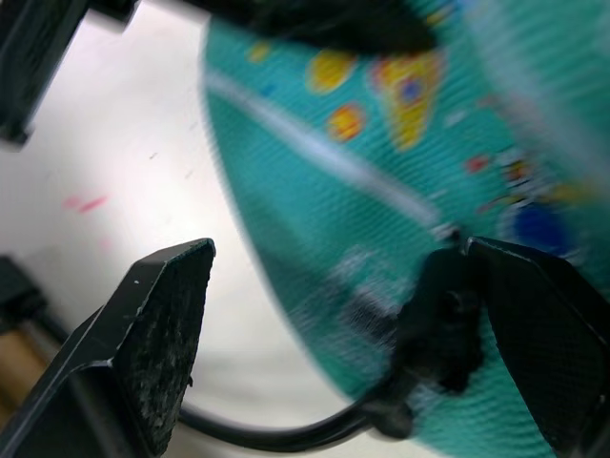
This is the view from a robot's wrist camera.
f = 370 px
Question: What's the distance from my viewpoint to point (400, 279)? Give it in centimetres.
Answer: roughly 11.0 centimetres

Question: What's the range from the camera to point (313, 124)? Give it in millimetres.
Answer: roughly 115 millimetres

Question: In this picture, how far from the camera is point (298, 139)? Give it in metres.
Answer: roughly 0.119 metres

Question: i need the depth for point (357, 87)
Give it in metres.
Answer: roughly 0.105 metres

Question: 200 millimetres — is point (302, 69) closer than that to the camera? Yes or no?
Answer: yes

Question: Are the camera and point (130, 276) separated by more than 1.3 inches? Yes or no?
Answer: yes

